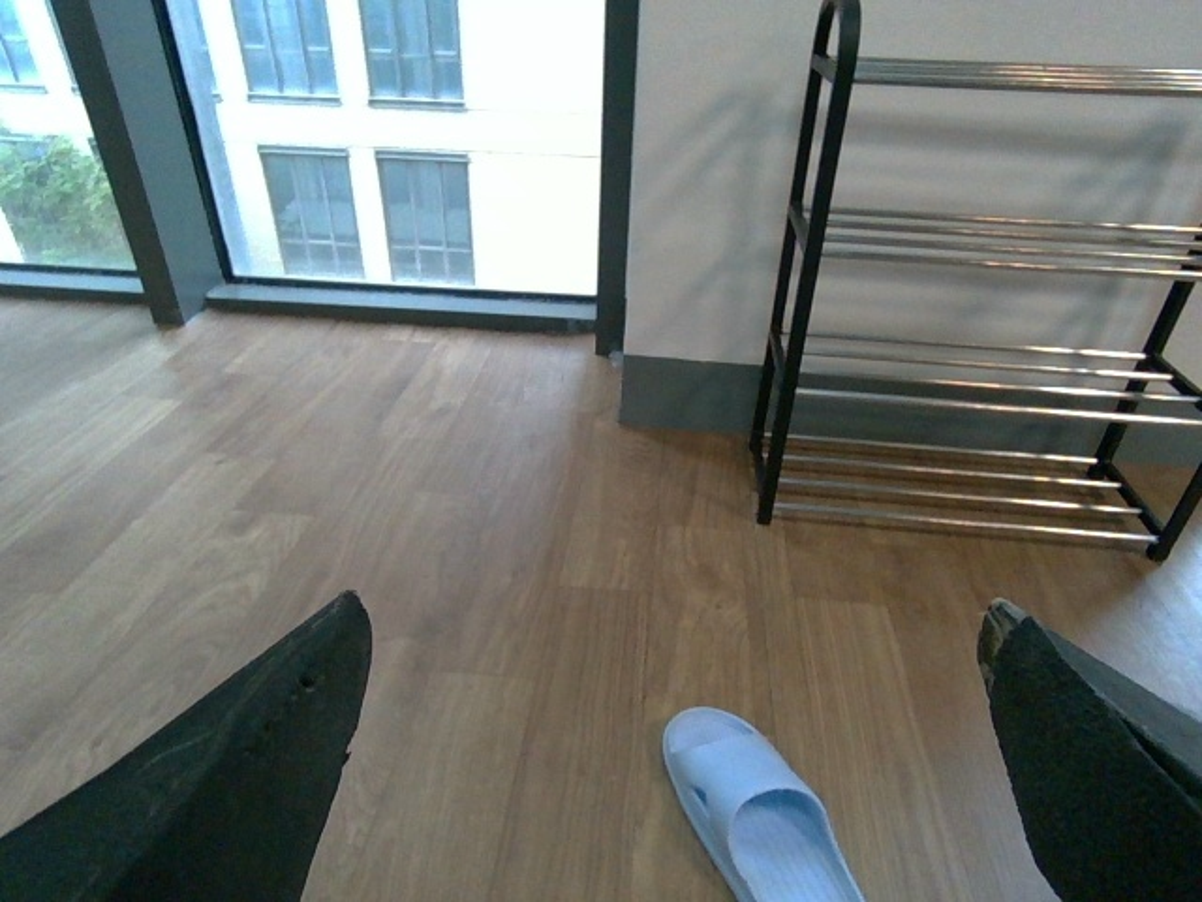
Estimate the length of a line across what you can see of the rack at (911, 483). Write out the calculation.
True size ≈ 49.6 cm
Edge pixels: (779, 259), (1187, 296)
Size in the image = √((1187 − 779)² + (296 − 259)²) = 410 px
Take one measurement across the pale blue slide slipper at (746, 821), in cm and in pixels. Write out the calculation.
True size ≈ 8.5 cm
Edge pixels: (705, 847), (806, 786)
Size in the image = √((806 − 705)² + (847 − 786)²) = 118 px
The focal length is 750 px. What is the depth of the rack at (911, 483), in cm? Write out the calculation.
Depth = focal length × true size ÷ size in the image = 750 × 49.6 ÷ 410 = 90.7 cm
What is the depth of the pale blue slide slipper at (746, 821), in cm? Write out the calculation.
Depth = focal length × true size ÷ size in the image = 750 × 8.5 ÷ 118 = 54.0 cm
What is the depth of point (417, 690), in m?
0.702
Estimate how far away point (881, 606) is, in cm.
79.2
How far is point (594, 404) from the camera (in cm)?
117.9
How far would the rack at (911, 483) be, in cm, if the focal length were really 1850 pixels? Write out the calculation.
Depth = focal length × true size ÷ size in the image = 1850 × 49.6 ÷ 410 = 223.8 cm
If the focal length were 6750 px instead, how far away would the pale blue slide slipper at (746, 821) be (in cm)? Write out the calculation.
Depth = focal length × true size ÷ size in the image = 6750 × 8.5 ÷ 118 = 486.2 cm
